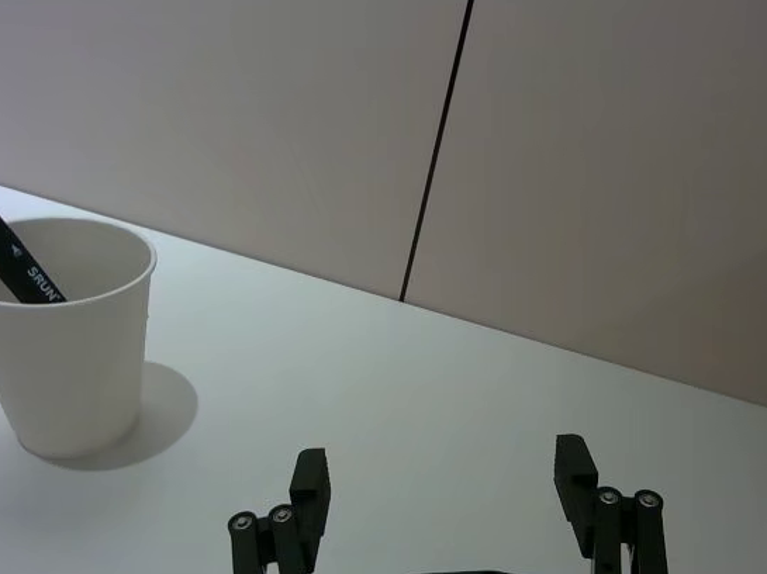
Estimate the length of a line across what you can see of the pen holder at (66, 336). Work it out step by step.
Actual size ~ 13.2 cm
Edge pixels: (48, 457), (74, 218)
Apparent size = sqrt((74 - 48)**2 + (457 - 218)**2) = 240 px
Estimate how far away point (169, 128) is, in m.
0.47
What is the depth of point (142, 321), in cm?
28.8
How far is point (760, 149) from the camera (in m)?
0.38
